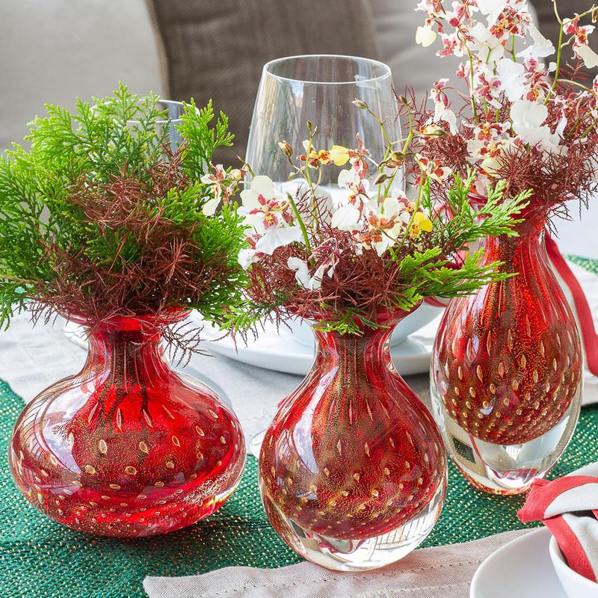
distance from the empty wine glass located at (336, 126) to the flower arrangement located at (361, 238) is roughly 19.3 cm
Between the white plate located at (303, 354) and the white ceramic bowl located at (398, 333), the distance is 6.7 cm.
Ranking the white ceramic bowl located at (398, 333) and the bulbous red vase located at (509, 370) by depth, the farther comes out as the white ceramic bowl.
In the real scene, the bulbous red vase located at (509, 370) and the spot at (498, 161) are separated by 12.2 cm, point to point.
